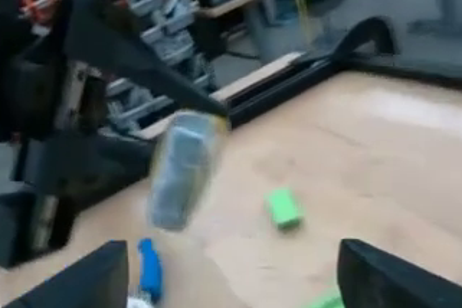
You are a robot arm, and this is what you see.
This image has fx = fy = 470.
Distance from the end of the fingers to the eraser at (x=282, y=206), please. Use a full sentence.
Measured at the fingertips, my distance to the eraser at (x=282, y=206) is 30.1 cm.
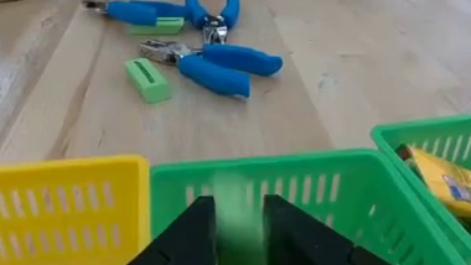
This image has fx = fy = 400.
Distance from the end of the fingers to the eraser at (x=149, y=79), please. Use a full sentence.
Measured at the fingertips, my distance to the eraser at (x=149, y=79) is 24.0 cm.
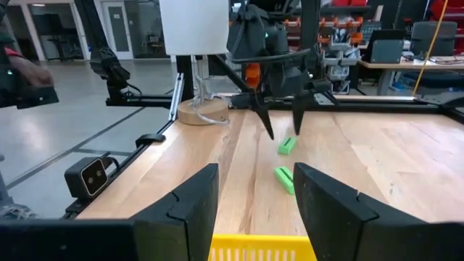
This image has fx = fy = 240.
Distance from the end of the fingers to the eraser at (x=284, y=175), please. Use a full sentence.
Measured at the fingertips, my distance to the eraser at (x=284, y=175) is 27.6 cm.
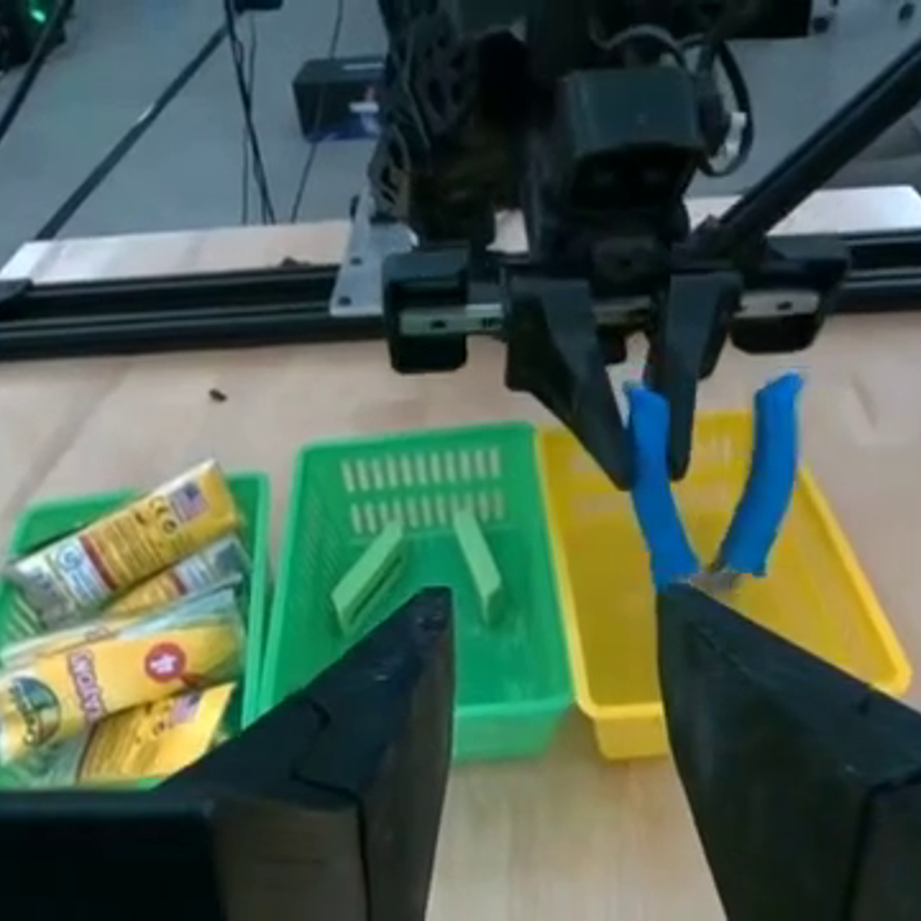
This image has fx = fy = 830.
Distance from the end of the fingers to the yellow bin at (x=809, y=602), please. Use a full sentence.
Measured at the fingertips, my distance to the yellow bin at (x=809, y=602) is 27.1 cm.
